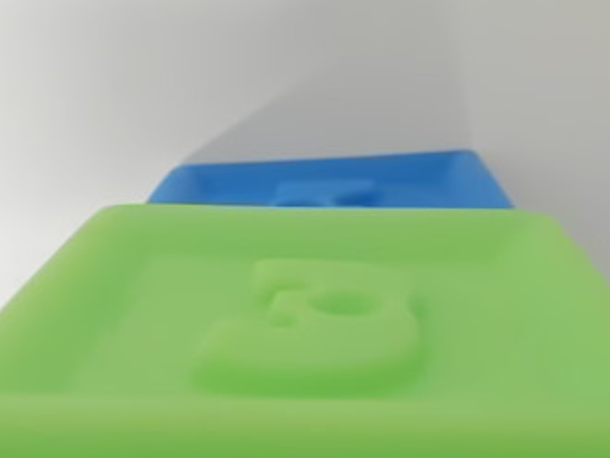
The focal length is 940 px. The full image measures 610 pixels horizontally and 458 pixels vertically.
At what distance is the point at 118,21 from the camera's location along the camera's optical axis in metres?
0.159

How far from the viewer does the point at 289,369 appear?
0.232ft

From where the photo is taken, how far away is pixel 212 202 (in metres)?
0.143

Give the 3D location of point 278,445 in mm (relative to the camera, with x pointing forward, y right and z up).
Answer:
(65, -2, -15)

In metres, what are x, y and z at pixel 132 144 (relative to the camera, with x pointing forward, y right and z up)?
(0.164, -0.030, 0.015)

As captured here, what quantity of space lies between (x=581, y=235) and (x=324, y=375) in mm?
108

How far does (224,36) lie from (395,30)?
0.029m

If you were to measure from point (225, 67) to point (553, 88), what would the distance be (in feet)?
0.182

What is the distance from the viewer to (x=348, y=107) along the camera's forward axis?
0.530ft

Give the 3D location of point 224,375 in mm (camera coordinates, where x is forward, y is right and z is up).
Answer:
(71, -6, -11)

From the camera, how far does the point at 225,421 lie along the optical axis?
6.5 centimetres

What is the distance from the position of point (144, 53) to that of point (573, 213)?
0.079 m

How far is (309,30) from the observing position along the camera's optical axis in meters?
0.158

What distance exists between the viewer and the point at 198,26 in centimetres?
15.9

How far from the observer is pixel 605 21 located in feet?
0.513

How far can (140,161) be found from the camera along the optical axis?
165 mm

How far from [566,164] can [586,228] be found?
0.012 metres
